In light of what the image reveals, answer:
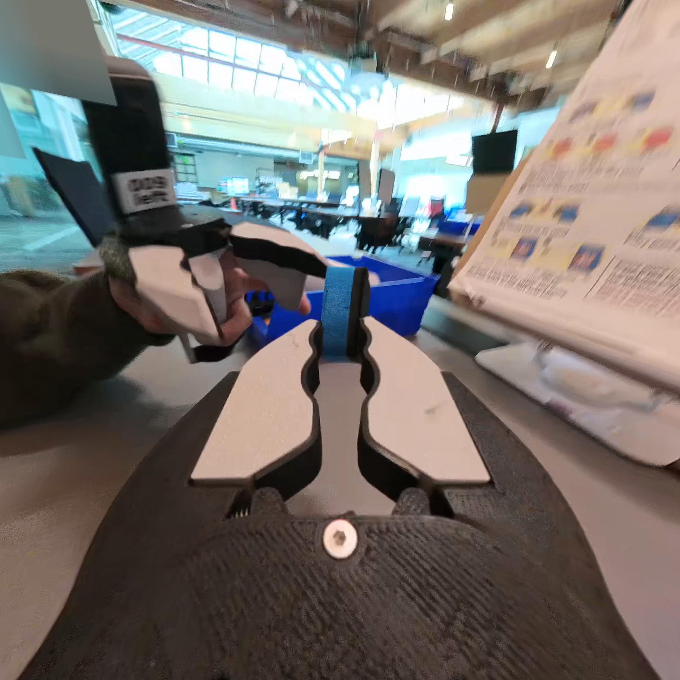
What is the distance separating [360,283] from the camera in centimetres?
14.5

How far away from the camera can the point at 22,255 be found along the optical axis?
12.161ft

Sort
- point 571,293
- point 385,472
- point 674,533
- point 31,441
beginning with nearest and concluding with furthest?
1. point 385,472
2. point 674,533
3. point 31,441
4. point 571,293

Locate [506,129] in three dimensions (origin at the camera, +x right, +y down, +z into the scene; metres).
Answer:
(0.883, -1.116, 1.512)

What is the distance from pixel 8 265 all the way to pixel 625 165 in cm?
518.7

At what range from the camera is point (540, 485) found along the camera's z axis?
63mm

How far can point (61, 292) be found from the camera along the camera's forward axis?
0.838ft

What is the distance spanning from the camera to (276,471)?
6.6 centimetres

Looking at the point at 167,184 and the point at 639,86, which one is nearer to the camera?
the point at 167,184

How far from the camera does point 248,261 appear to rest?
0.22 m

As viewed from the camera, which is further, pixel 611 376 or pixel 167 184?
pixel 611 376

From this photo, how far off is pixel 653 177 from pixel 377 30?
588.7 centimetres

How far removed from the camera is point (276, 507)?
0.06 meters

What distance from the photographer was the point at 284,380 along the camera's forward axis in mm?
90

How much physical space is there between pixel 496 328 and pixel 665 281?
319mm

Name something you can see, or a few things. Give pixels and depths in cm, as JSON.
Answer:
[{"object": "table", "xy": [620, 542], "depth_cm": 20.6}]

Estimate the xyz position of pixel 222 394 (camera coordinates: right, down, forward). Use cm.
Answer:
(-3.5, 1.6, 8.5)

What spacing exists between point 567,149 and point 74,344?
561 millimetres
